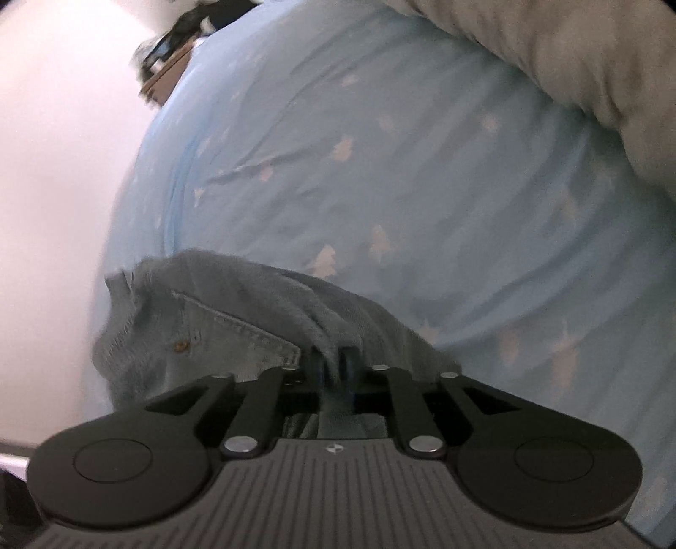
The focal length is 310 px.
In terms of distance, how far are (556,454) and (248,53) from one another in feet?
2.58

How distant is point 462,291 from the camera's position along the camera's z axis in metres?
0.21

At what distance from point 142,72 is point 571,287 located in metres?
1.70

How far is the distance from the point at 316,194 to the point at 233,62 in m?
0.55

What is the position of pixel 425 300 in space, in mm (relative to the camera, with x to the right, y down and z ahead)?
(67, 15, 224)

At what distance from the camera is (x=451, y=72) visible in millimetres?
264

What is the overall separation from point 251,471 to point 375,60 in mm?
426

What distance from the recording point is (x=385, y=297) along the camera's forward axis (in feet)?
0.79

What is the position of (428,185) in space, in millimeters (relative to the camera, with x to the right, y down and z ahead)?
(79, -80, 246)

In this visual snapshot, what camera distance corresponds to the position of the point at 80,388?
2.677 ft

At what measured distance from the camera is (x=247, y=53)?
55.9 cm

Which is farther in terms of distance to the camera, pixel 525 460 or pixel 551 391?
pixel 551 391

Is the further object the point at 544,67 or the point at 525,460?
the point at 544,67

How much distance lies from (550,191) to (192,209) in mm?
446

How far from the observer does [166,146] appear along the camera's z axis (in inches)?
23.67

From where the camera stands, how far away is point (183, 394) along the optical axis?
0.243 feet

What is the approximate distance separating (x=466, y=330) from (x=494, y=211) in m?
0.09

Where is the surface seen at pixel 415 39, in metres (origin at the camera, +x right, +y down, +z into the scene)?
(0.105, -0.309, 0.304)

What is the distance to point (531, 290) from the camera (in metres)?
0.18

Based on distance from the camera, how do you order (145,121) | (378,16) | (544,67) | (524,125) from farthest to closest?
1. (145,121)
2. (378,16)
3. (524,125)
4. (544,67)

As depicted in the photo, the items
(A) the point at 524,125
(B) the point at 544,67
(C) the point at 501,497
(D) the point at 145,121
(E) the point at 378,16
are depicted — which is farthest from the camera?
(D) the point at 145,121

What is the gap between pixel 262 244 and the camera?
32.5cm

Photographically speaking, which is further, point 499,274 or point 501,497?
point 499,274
